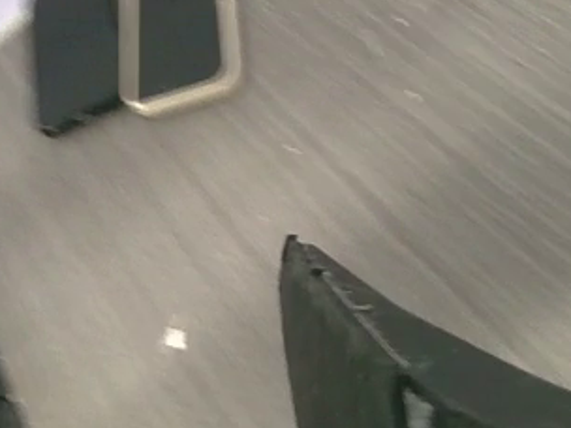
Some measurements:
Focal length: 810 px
Query: What's the depth of point (410,55) in this frame?
Options: 482 millimetres | 686 millimetres | 978 millimetres
Result: 482 millimetres
Query: Distance of point (89,374) from the lens?
Options: 453 millimetres | 289 millimetres | 712 millimetres | 184 millimetres
Result: 453 millimetres
Query: Please tell me whether point (275,290) or point (203,23) is farther from the camera.
Options: point (203,23) | point (275,290)
Result: point (203,23)
Query: Give the 3D distance separating point (412,383) and point (98,192).
Options: 448 millimetres | 768 millimetres | 1315 millimetres
Result: 448 millimetres
Query: Point (339,85) — depth?
Options: 296 millimetres | 809 millimetres | 489 millimetres | 1339 millimetres
Result: 489 millimetres
Query: How much distance separates the camera from point (98,192)?
Options: 1090 millimetres | 513 millimetres
Result: 513 millimetres
Query: what depth is point (412,383) at
Options: 46 millimetres | 86 millimetres
Result: 86 millimetres
Query: Estimate, in the real 3D scene, the distance from point (275,290) to point (410,55).
Options: 94 millimetres | 56 millimetres | 158 millimetres | 34 millimetres
Result: 158 millimetres
